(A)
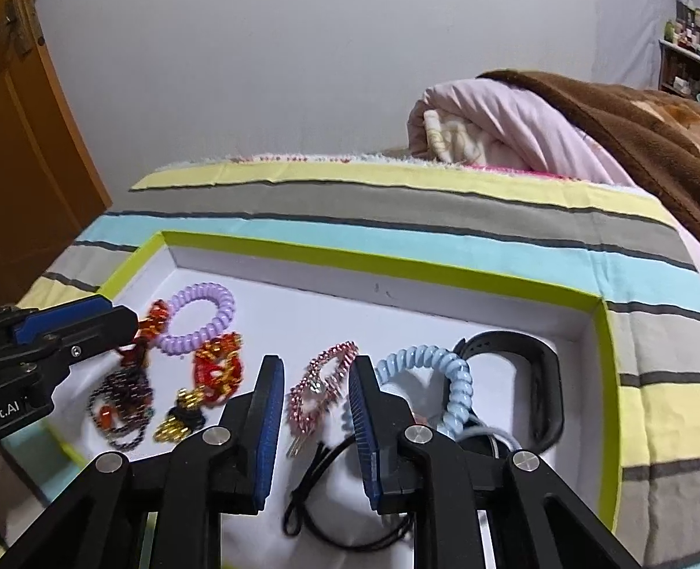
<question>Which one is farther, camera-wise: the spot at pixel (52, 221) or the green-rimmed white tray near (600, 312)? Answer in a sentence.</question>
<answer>Between the green-rimmed white tray near (600, 312) and the spot at pixel (52, 221), the one that lies farther from the camera is the spot at pixel (52, 221).</answer>
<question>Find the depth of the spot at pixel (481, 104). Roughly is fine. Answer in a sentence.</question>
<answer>The z-distance from the camera to the spot at pixel (481, 104) is 46 cm.</answer>
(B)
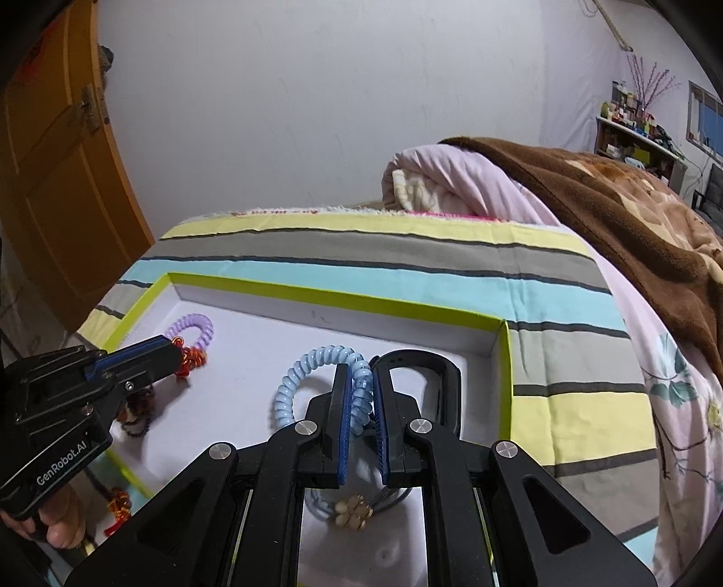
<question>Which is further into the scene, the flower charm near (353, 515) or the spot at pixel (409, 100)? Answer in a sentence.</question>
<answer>Comparing the flower charm near (353, 515) with the spot at pixel (409, 100), the object at greater depth is the spot at pixel (409, 100).</answer>
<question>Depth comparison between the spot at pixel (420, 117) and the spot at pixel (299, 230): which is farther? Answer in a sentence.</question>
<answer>Comparing the spot at pixel (420, 117) with the spot at pixel (299, 230), the object at greater depth is the spot at pixel (420, 117).</answer>
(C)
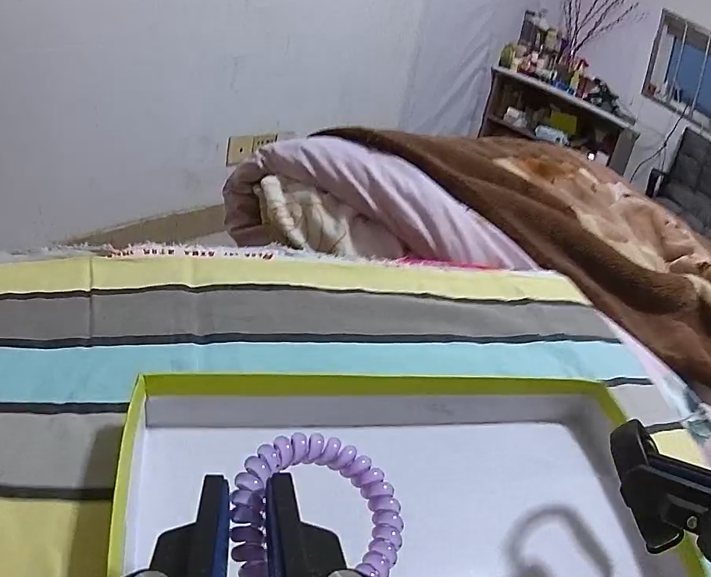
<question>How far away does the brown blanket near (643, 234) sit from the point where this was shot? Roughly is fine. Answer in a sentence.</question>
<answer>Along the camera's viewing axis, the brown blanket near (643, 234) is 96 cm out.</answer>
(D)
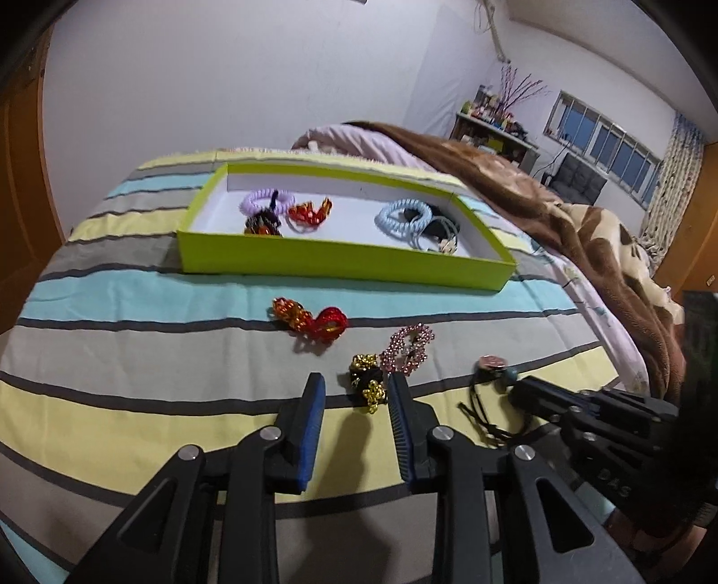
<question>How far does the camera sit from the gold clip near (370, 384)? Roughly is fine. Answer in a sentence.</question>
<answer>The camera sees the gold clip near (370, 384) at a depth of 14 cm.</answer>
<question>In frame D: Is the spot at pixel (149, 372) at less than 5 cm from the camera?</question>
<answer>nope</answer>
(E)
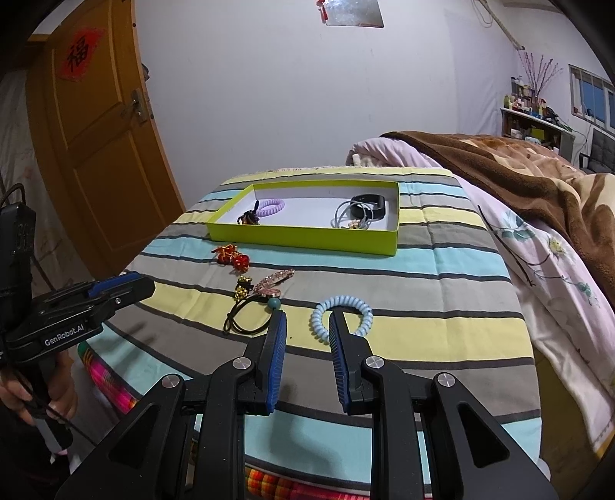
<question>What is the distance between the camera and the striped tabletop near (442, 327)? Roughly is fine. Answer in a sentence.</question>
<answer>From the lens, the striped tabletop near (442, 327) is about 18 cm away.</answer>
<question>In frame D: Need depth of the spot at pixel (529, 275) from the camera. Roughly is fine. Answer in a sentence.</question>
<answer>The z-distance from the camera to the spot at pixel (529, 275) is 28 cm.</answer>
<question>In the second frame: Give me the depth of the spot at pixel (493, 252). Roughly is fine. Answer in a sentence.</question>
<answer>The distance from the camera to the spot at pixel (493, 252) is 23 cm.</answer>
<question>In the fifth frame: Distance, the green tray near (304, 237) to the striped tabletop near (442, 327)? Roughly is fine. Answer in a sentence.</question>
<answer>The 3D distance between the green tray near (304, 237) and the striped tabletop near (442, 327) comes to 19 cm.</answer>
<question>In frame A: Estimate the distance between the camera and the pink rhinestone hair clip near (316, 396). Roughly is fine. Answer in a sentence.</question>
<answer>The pink rhinestone hair clip near (316, 396) appears at a camera distance of 16 cm.</answer>
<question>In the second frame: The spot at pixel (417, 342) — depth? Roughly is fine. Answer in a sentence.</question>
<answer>The camera sees the spot at pixel (417, 342) at a depth of 17 cm.</answer>
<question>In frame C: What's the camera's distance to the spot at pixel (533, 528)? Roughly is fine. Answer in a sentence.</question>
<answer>From where the picture was taken, the spot at pixel (533, 528) is about 21 cm away.</answer>
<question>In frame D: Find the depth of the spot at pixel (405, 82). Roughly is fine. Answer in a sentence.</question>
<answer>The distance from the camera to the spot at pixel (405, 82) is 134 cm.</answer>
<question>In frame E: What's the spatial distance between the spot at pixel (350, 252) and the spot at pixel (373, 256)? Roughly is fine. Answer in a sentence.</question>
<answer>A string stretched from the spot at pixel (350, 252) to the spot at pixel (373, 256) would measure 3 cm.</answer>
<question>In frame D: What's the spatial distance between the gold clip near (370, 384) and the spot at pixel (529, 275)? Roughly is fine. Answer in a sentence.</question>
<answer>The spot at pixel (529, 275) lies at a distance from the gold clip near (370, 384) of about 26 cm.</answer>
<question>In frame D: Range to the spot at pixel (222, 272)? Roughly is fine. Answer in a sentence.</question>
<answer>The spot at pixel (222, 272) is at a depth of 18 cm.</answer>
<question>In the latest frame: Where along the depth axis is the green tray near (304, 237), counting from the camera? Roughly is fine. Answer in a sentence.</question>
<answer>The z-distance from the camera to the green tray near (304, 237) is 29 cm.</answer>
